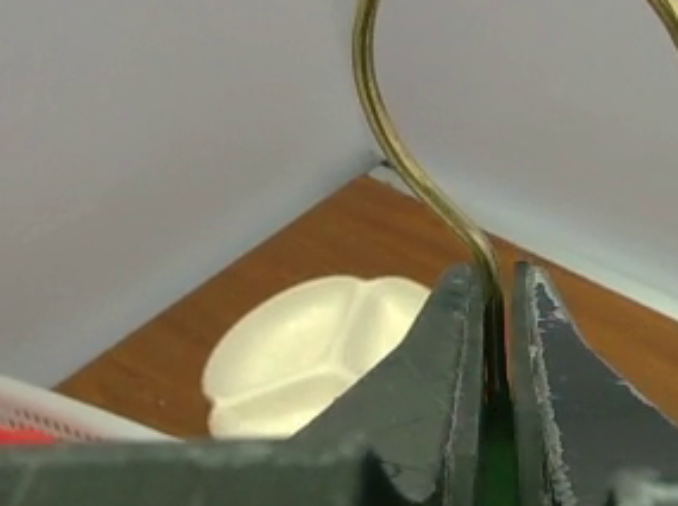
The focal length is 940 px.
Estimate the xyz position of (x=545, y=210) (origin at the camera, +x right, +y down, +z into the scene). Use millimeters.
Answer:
(198, -40, 883)

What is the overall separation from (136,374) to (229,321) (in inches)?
3.56

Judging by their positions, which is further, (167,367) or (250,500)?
(167,367)

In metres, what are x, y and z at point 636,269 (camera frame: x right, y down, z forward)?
(0.265, 0.016, 0.813)

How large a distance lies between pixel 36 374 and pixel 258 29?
1.226ft

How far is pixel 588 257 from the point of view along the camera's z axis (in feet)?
2.779

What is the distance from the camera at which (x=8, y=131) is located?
0.808m

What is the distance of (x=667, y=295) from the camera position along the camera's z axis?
0.788m

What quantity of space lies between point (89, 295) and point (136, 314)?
0.047 m

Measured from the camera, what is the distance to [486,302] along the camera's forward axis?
0.412 feet

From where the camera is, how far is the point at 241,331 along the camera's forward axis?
32.83 inches

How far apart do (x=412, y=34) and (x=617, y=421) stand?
0.844 meters

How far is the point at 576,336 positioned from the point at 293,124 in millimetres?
906

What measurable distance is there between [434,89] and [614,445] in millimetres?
862

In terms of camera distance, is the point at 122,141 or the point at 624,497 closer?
the point at 624,497

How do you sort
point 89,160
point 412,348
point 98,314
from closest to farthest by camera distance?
point 412,348 < point 89,160 < point 98,314

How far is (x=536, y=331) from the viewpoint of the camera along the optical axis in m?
0.112

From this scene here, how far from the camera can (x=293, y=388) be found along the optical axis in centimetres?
77.4

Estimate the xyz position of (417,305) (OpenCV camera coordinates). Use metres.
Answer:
(0.069, 0.045, 0.811)

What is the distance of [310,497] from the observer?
36mm

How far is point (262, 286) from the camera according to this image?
0.927 metres

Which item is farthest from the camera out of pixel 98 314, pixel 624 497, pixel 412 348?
pixel 98 314
